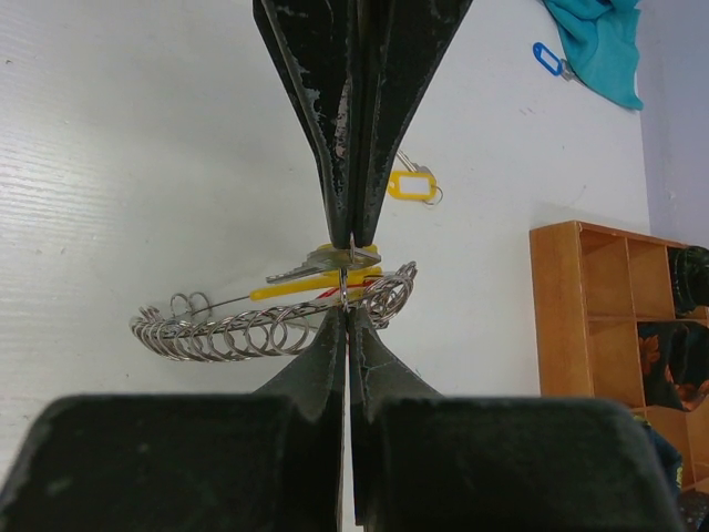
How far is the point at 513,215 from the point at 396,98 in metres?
0.349

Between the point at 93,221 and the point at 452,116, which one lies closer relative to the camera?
the point at 93,221

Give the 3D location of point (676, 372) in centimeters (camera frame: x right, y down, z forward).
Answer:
(31.5, 10.3, 41.9)

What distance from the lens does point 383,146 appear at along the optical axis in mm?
104

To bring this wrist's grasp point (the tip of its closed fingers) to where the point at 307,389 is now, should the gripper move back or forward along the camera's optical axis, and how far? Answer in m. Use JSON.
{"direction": "back", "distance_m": 0.070}

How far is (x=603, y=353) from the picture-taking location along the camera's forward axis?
43.5cm

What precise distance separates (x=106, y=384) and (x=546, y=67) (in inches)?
20.06

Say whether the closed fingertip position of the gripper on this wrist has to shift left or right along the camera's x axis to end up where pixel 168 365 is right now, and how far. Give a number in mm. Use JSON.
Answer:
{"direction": "left", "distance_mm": 101}

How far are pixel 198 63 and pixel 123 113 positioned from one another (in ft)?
0.194

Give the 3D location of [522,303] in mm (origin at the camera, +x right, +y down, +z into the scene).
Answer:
(157, 33, 402)

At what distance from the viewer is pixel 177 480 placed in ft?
0.097

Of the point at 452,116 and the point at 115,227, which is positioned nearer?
the point at 115,227

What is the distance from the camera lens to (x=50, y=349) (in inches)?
8.35

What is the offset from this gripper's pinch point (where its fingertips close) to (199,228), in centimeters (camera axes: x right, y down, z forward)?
(-9.0, -4.0, 10.8)

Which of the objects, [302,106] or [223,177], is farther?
[223,177]

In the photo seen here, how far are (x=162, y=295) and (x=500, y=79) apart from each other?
37.5 centimetres

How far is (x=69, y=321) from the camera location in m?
0.217

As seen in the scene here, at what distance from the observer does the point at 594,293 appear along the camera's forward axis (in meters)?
0.447

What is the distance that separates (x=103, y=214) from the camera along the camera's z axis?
9.13 inches

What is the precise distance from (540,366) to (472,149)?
21.0 cm

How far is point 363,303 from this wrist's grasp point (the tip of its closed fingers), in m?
0.009

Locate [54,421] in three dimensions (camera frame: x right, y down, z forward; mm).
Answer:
(-23, 12, 32)

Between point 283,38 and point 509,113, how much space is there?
1.322 ft

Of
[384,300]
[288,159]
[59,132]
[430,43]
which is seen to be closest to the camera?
[430,43]

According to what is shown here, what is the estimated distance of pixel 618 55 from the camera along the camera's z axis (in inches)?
21.69

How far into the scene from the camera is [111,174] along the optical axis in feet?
0.776

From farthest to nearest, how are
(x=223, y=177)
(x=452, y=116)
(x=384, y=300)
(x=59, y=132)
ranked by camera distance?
(x=452, y=116) > (x=223, y=177) > (x=59, y=132) > (x=384, y=300)
